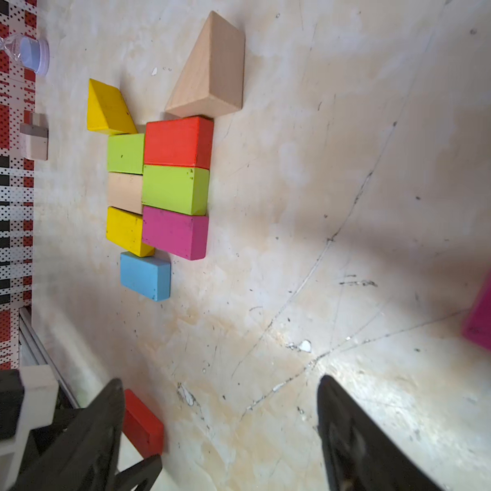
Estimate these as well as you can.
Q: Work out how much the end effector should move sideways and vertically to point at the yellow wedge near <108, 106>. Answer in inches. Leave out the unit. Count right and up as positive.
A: -3.7, +3.1
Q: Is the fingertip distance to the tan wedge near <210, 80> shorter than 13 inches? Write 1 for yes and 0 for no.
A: 1
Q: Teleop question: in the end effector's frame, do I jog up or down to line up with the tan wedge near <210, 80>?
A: up
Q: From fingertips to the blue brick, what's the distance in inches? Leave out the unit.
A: 5.8
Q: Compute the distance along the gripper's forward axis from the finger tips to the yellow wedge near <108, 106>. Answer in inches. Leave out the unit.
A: 7.9
